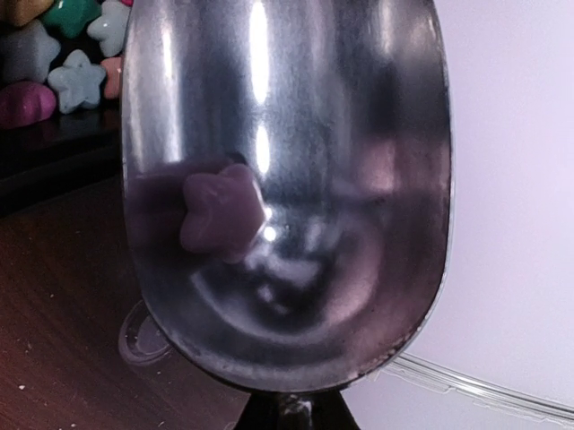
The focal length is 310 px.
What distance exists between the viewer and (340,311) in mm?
110

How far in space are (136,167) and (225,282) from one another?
5.4cm

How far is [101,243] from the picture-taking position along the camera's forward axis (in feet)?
0.421

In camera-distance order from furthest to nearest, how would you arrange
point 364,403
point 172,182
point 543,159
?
point 364,403, point 543,159, point 172,182

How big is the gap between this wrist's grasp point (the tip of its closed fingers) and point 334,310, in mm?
30

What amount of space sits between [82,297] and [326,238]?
4.86 inches

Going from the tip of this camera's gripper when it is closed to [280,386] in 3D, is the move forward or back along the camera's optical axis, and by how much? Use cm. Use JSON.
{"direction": "back", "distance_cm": 1.7}

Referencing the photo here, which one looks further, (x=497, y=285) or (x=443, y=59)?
(x=497, y=285)

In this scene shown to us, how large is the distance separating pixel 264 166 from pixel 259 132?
0.57 inches

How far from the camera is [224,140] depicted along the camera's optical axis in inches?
4.72

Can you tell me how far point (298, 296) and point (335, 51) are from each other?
0.098m

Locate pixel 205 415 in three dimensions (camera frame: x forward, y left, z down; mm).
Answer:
(270, 93, 219)

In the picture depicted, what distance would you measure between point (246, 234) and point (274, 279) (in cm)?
2.2

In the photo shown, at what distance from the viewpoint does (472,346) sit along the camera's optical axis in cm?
56.8

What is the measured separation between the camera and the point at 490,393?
0.579m

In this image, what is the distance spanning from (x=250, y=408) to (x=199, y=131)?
0.098 metres

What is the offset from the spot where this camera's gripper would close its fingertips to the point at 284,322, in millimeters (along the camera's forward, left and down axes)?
(16, 4, -14)

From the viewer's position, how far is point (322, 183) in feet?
0.416

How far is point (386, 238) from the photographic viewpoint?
0.381ft

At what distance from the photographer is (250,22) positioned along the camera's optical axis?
104 mm

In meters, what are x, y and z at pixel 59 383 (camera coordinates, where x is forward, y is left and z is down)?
(0.115, 0.128, 0.094)

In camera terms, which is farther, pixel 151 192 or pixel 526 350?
pixel 526 350

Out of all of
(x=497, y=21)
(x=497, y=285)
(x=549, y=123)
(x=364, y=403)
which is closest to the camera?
(x=497, y=21)

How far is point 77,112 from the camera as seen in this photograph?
0.095 m

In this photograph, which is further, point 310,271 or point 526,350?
point 526,350

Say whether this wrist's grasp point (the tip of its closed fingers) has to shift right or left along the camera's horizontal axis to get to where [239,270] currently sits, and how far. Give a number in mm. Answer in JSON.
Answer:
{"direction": "left", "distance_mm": 22}

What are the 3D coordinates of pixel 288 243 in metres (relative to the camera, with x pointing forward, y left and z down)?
(0.128, 0.001, 0.013)
